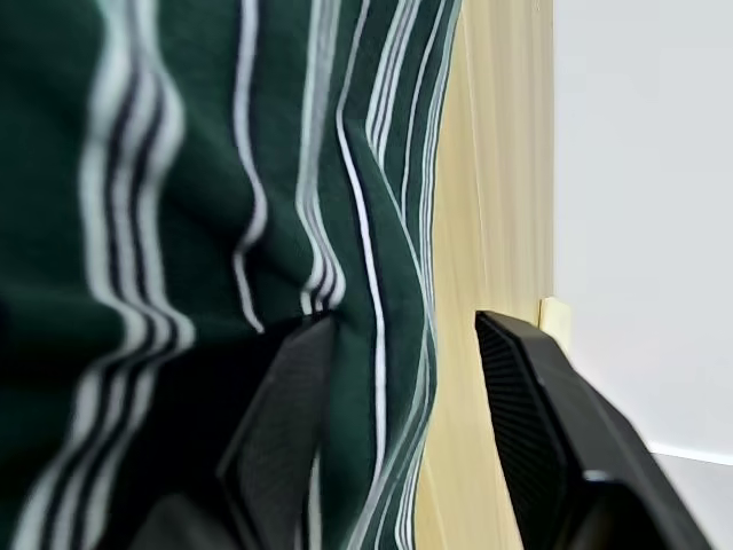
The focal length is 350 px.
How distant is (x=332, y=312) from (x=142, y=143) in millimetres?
60

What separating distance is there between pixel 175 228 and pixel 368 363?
67 mm

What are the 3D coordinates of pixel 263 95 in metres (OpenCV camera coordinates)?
(-0.025, -0.045, 0.080)

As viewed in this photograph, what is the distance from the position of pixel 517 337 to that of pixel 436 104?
0.433ft

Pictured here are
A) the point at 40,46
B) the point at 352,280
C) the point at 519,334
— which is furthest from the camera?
the point at 352,280

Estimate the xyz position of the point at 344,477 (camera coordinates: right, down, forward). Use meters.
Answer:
(-0.009, 0.053, 0.101)

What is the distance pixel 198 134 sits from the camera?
0.223 feet

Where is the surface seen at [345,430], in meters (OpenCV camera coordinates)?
(-0.008, 0.041, 0.103)

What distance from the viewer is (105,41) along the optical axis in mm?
55

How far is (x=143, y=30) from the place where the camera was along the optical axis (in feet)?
0.20

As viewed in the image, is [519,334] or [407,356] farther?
[407,356]

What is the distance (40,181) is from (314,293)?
0.190ft

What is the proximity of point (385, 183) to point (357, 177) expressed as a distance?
15mm

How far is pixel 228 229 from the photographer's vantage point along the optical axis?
0.243 feet

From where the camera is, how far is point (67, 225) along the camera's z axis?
0.06 metres

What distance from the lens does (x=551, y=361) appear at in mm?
68

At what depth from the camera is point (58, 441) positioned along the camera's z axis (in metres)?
0.06

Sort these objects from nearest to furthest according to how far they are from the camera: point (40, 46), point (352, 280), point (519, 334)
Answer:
point (40, 46) → point (519, 334) → point (352, 280)

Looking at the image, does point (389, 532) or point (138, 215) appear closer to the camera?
point (138, 215)

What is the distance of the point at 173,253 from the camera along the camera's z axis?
0.07 m

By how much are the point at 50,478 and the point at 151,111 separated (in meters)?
0.07

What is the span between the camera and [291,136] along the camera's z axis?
0.09 meters

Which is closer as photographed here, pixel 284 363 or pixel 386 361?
pixel 284 363
